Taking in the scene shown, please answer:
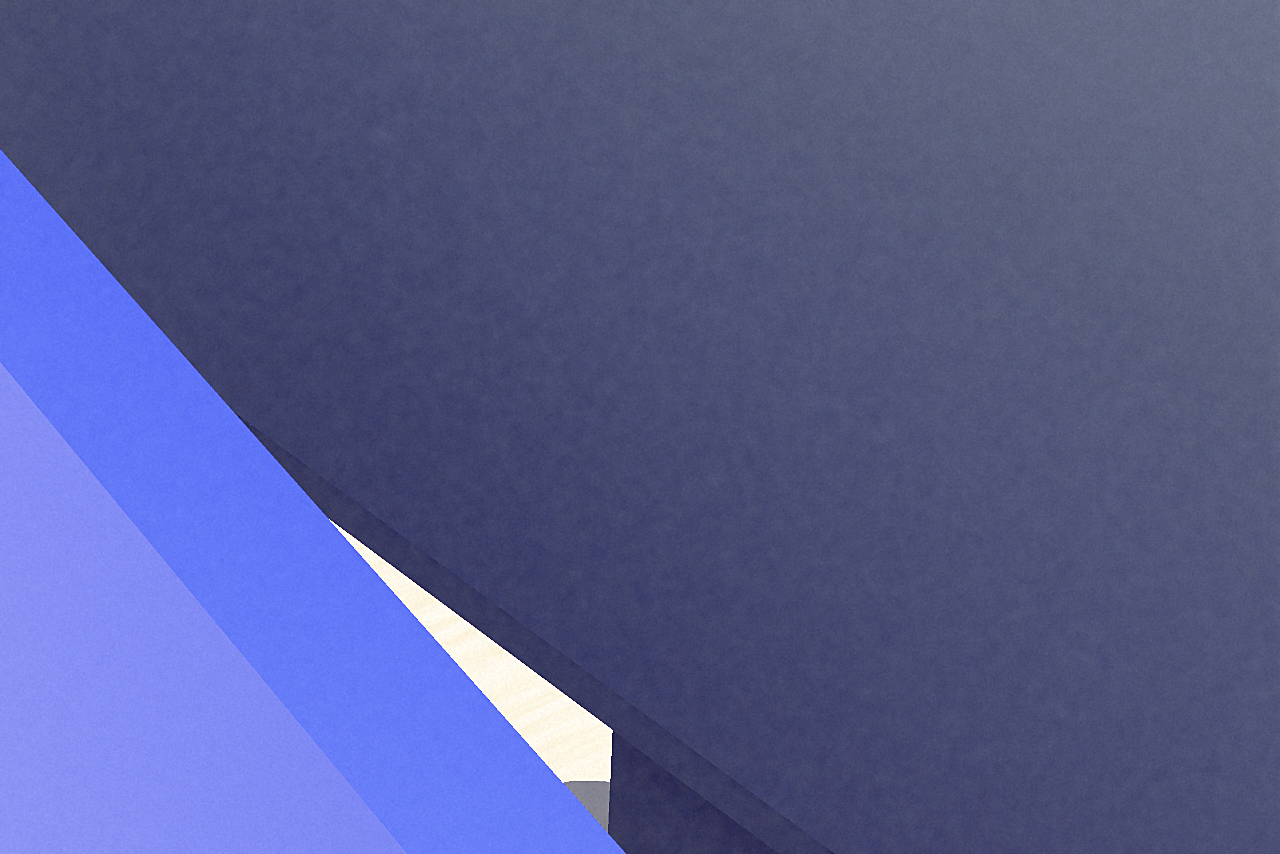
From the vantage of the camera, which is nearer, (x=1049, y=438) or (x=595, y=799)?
(x=1049, y=438)

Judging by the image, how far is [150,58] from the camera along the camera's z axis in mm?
685

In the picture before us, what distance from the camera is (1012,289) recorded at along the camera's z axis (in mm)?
534

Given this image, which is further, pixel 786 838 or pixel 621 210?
pixel 786 838

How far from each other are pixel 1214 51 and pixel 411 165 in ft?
0.641

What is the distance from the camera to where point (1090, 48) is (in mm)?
499

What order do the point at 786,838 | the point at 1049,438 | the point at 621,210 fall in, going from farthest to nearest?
the point at 786,838, the point at 621,210, the point at 1049,438

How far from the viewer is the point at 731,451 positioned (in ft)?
1.985

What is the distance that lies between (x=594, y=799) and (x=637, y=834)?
5.54 inches

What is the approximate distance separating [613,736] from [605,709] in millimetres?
22

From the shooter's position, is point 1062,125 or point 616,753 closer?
point 1062,125

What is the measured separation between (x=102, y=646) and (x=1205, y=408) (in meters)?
0.167

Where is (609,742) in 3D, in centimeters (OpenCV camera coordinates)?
(-0.8, 7.8, 87.4)

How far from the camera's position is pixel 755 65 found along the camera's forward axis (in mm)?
554

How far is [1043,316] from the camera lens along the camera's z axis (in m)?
0.531

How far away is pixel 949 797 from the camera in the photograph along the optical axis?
605 millimetres

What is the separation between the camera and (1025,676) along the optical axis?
22.61 inches

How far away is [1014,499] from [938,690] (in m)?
0.050

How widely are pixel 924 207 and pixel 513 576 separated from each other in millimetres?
163

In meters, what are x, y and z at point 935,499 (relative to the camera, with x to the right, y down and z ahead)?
(0.048, 0.012, 0.570)

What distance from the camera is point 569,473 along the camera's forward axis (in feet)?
2.115

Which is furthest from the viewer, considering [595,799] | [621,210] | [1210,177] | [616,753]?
[595,799]

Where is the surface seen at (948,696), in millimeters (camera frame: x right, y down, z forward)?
(52, 45, 592)
